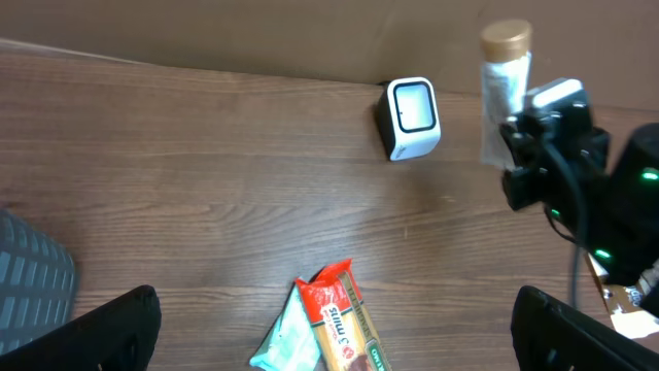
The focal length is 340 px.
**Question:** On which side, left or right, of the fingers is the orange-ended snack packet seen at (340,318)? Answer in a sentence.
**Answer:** To reach the orange-ended snack packet seen at (340,318), the hand has to go right.

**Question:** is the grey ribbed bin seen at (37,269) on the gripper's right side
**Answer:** No.

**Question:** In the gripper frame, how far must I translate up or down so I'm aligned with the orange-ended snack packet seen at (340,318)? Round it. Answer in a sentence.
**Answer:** The TCP, moving up or down in the gripper frame to center on the orange-ended snack packet seen at (340,318), needs to go 31 cm down.

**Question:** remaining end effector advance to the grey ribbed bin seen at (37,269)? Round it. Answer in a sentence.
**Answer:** Along the gripper's pointing direction, the grey ribbed bin seen at (37,269) lies ahead of the fingertips by 20 cm.

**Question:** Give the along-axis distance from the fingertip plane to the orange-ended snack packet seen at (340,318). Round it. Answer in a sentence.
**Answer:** Along the tool axis, the orange-ended snack packet seen at (340,318) sits beyond the tool tip by 27 cm.

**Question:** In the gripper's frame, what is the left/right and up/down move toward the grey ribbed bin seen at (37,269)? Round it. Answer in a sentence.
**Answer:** To center the grey ribbed bin seen at (37,269) on the tool axis, the gripper moves 30 cm left and 16 cm down.

